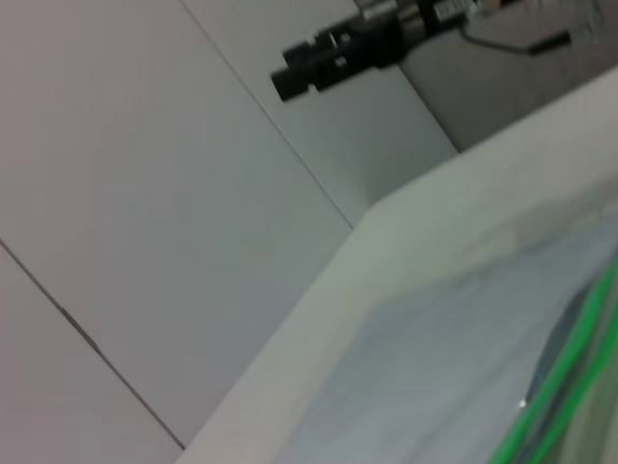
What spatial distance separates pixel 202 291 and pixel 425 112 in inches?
25.72

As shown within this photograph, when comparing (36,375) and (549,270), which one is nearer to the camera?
(549,270)

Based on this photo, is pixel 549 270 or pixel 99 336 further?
pixel 99 336

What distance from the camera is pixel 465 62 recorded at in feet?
3.651

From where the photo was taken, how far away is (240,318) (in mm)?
688

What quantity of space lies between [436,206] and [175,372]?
333 millimetres

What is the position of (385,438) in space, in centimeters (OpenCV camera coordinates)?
(4.3, 11.6, 37.2)

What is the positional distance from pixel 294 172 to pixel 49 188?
0.338 m

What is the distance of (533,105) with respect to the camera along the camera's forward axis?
109.7 centimetres

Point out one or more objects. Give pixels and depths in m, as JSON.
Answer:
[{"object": "bag", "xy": [451, 387], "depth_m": 0.372}, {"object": "zipper", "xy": [569, 376], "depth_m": 0.312}]

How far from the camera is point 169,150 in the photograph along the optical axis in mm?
720

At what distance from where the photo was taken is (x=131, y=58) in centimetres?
73.9

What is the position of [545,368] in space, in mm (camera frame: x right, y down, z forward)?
(117, 67, 330)

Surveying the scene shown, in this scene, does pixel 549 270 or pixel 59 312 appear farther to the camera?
pixel 59 312

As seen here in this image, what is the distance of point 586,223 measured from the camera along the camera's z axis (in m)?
0.444

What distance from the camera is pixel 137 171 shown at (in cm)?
67.7

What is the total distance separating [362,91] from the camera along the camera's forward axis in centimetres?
105.1

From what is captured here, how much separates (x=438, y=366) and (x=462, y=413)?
61 millimetres
